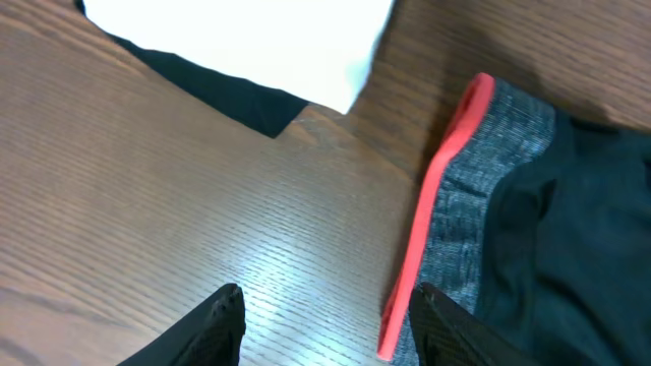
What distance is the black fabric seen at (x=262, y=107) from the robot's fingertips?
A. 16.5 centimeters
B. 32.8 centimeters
A
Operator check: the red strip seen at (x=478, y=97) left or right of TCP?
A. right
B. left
A
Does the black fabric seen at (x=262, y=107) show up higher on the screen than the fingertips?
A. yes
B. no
A
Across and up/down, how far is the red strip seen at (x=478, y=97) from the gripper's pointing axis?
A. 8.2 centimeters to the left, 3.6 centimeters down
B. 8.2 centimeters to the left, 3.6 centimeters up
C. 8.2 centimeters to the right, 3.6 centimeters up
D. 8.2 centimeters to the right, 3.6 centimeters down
C
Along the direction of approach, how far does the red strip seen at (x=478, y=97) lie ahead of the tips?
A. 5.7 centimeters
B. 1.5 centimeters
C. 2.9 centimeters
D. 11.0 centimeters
D
